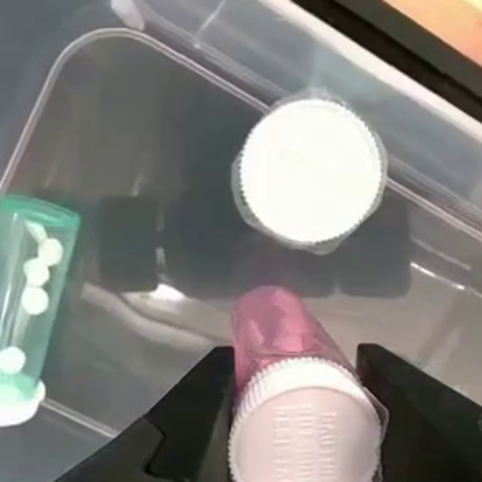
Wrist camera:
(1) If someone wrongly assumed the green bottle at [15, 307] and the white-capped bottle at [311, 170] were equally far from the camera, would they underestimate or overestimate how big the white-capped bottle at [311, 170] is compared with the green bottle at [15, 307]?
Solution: Overestimate.
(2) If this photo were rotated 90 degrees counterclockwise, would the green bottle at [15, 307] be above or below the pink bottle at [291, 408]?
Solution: Below.
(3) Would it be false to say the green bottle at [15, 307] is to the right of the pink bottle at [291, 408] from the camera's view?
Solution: Yes.
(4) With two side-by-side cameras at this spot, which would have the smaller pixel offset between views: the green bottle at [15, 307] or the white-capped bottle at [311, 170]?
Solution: The green bottle.
